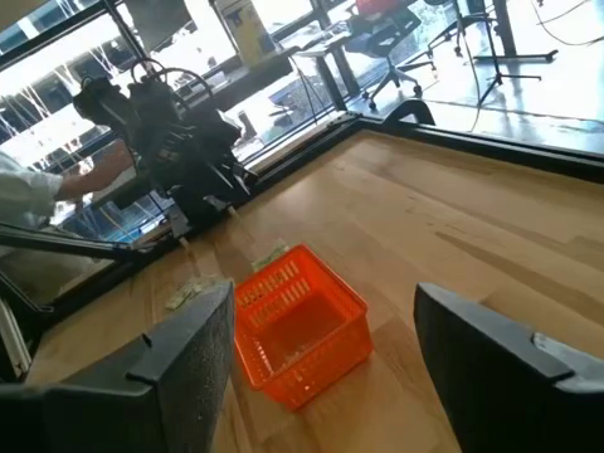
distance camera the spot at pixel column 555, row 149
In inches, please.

17.7 in

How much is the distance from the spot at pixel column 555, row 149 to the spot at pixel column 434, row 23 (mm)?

3378 mm

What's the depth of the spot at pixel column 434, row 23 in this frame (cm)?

333.6 cm

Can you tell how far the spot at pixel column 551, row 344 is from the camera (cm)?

7.2 cm

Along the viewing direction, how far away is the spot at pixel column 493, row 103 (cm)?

253.9 cm

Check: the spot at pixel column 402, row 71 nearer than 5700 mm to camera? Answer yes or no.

yes

